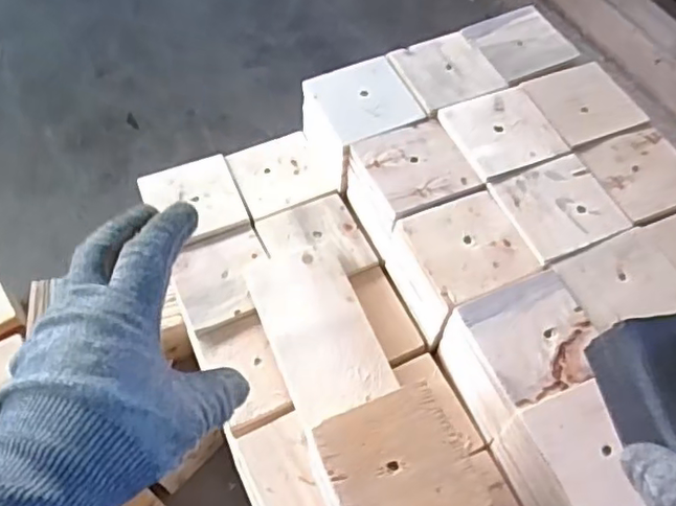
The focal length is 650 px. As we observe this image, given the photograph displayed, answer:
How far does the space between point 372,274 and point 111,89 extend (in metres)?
0.76

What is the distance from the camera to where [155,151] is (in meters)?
1.07

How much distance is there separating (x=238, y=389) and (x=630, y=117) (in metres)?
0.46

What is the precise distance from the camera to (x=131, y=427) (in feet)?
0.94

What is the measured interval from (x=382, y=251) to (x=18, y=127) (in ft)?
2.64

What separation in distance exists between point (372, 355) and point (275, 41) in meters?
0.86

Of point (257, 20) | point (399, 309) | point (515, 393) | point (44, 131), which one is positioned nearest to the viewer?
point (515, 393)

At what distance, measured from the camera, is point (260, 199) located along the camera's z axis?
0.64 m

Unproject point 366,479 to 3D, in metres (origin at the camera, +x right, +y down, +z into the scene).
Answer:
(0.018, 0.139, 0.398)

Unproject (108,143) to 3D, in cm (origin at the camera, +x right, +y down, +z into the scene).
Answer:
(-38.3, -18.2, 107.8)

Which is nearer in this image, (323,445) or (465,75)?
(323,445)

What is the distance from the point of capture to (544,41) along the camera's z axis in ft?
2.19

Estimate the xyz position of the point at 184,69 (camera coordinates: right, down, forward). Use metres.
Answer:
(-0.276, -0.330, 1.164)

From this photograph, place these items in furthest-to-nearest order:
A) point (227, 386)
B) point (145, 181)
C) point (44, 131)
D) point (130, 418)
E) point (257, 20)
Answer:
point (257, 20)
point (44, 131)
point (145, 181)
point (227, 386)
point (130, 418)

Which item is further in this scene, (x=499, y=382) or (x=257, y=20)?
(x=257, y=20)

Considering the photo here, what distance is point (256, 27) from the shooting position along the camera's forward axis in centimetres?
124.4

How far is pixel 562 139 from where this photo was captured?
0.59 m

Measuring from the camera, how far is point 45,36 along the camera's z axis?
48.42 inches

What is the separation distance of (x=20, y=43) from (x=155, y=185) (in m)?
0.79

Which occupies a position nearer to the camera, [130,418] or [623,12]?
[130,418]

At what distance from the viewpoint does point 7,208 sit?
3.302 feet

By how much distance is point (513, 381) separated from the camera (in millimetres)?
466

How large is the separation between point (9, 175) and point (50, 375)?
0.88m
